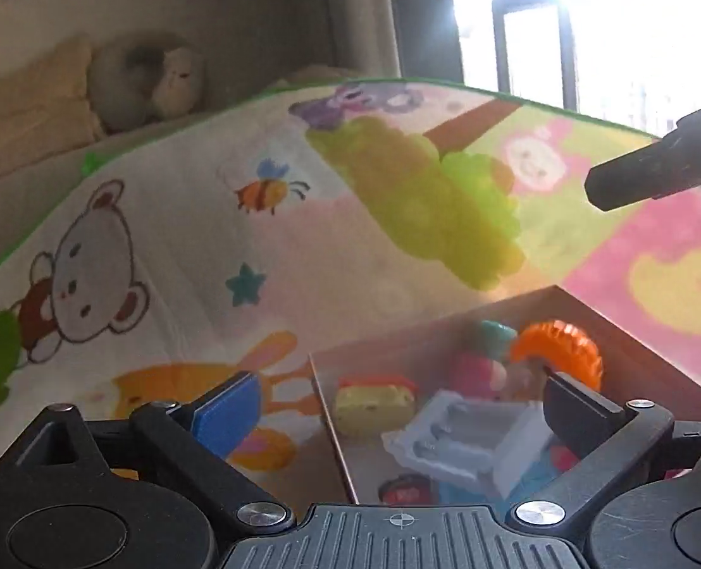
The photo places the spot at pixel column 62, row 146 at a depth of 95.1 centimeters.
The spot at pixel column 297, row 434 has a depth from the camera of 34.4 centimeters.
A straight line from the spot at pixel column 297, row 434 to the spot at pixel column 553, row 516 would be 30.4 centimeters long.
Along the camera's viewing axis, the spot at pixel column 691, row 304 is 34.6 centimeters out.
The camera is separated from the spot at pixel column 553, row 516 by 5.9 centimeters.
